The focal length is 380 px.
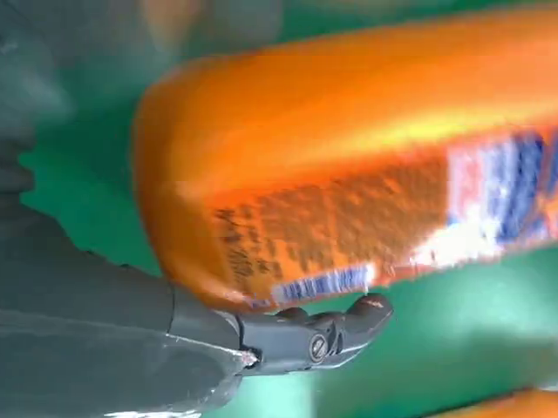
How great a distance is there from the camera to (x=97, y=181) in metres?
0.147

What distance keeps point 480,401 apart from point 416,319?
0.533 feet

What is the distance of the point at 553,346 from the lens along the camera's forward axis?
0.272 meters

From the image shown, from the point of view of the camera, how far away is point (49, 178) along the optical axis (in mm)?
144

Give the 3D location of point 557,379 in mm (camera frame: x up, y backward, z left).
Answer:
(-146, -309, -238)

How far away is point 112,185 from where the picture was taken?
0.149 metres

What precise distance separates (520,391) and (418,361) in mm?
126

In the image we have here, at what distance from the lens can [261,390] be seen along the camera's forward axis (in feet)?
0.898

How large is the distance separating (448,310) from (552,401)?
0.581ft

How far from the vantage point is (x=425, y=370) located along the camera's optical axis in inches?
10.97

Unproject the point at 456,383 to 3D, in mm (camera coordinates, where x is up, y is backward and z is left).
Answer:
(-142, -298, -144)

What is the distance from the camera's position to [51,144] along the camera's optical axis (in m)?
0.135

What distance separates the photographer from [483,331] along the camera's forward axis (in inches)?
9.82

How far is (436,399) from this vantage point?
1.027 ft

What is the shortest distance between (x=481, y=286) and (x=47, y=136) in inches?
8.96

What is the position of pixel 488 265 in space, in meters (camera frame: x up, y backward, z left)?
(-0.031, -0.204, -0.116)
